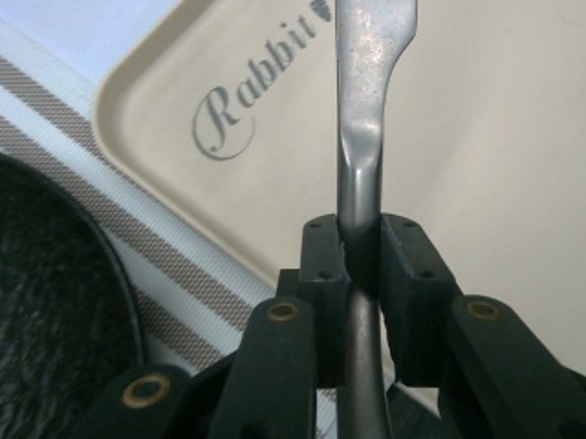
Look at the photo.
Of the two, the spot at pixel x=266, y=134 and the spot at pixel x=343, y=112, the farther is the spot at pixel x=266, y=134.
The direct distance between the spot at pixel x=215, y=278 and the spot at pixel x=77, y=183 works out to 3.1 in.
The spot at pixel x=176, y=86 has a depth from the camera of 7.7 in.
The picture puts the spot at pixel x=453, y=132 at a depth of 7.3 in.
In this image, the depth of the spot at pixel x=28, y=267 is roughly 6.7 in.
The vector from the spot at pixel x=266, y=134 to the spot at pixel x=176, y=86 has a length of 2.0 in.
